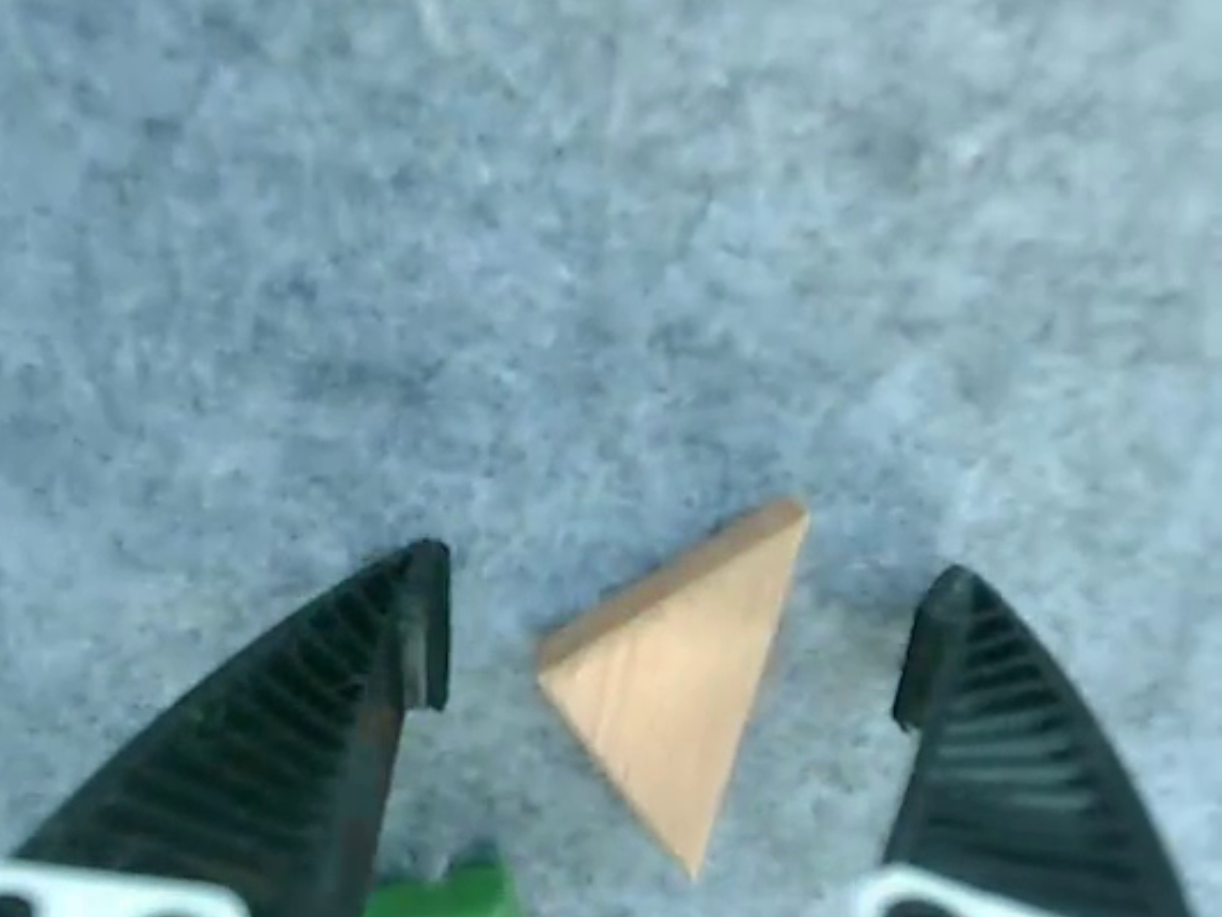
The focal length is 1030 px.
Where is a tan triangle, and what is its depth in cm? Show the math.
Position in the image: (653, 674)
Edge pixels: (560, 630), (755, 692)
Span in pixels = √((755 − 560)² + (692 − 630)²) = 205 px
Physical span ≈ 2.2 cm
Distance from the camera = focal length × physical span / span in pixels = 1030 × 2.2 / 205 = 11.1 cm
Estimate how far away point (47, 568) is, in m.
0.119
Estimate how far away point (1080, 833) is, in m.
0.082
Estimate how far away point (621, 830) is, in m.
0.130
